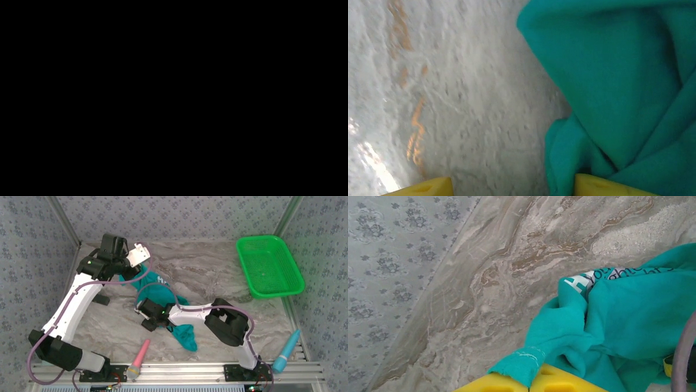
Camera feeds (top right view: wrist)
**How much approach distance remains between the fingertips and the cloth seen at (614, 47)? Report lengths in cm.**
Estimated 1.0 cm.

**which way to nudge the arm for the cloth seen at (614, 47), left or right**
My answer: right.

